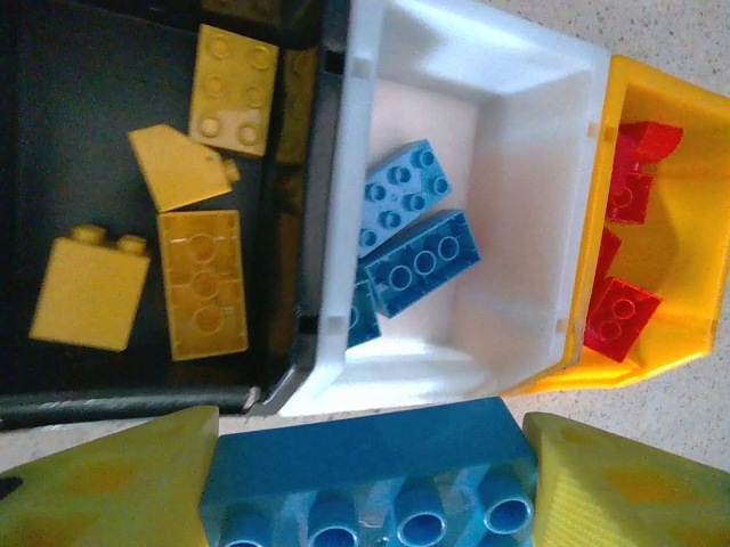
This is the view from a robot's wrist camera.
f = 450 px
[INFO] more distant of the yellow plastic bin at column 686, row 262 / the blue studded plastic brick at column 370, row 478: The yellow plastic bin.
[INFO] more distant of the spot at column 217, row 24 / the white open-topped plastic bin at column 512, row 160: The white open-topped plastic bin at column 512, row 160.
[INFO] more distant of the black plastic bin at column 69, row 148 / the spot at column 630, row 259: The spot at column 630, row 259.
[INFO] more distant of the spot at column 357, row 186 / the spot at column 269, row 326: The spot at column 269, row 326.
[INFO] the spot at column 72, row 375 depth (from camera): 16.9 cm.
